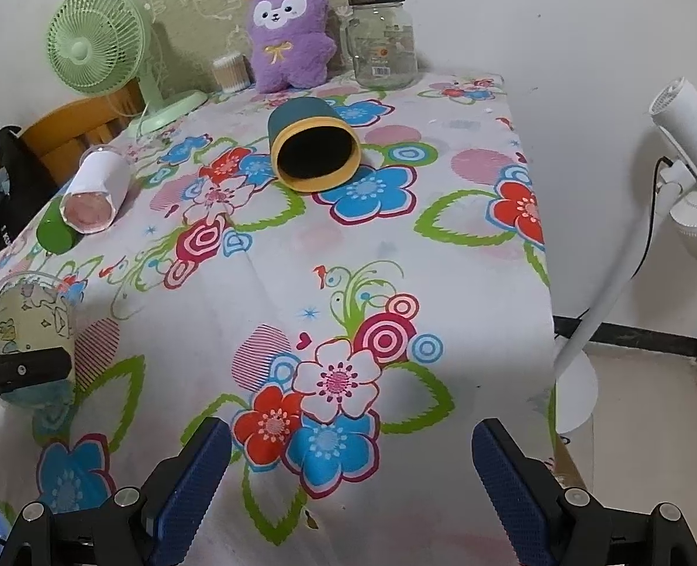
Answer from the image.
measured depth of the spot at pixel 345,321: 18.7 cm
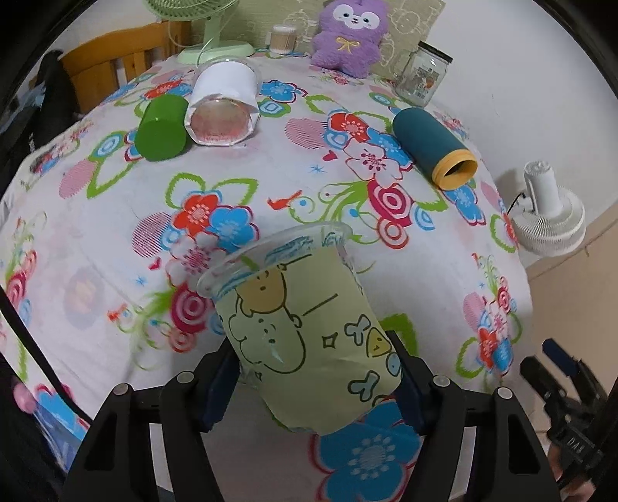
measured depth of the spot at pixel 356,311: 8.5 cm
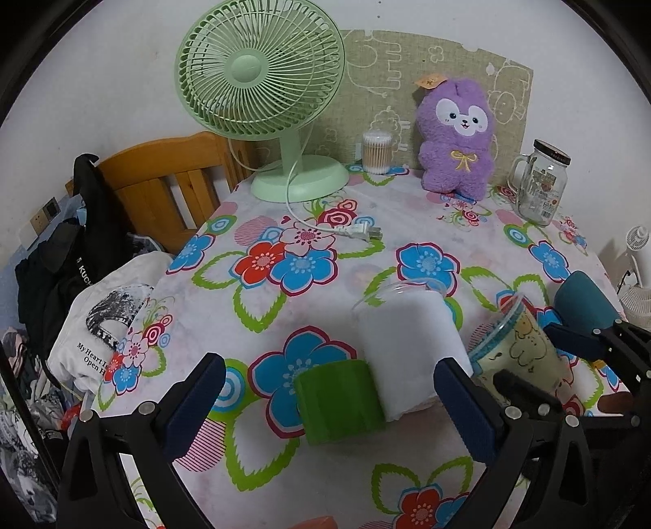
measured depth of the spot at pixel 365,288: 24.9 cm
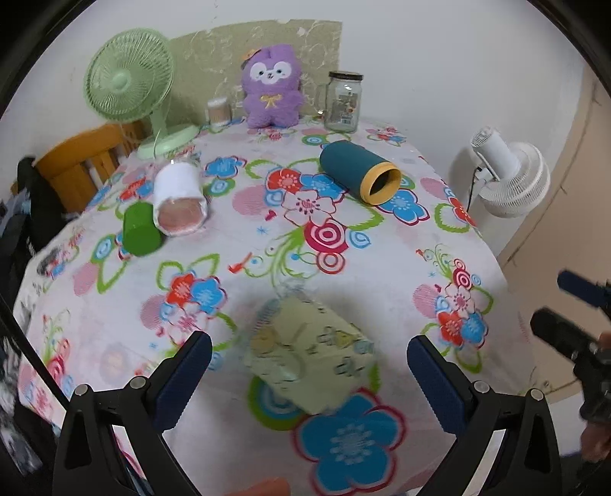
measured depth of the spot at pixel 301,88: 47.9 cm
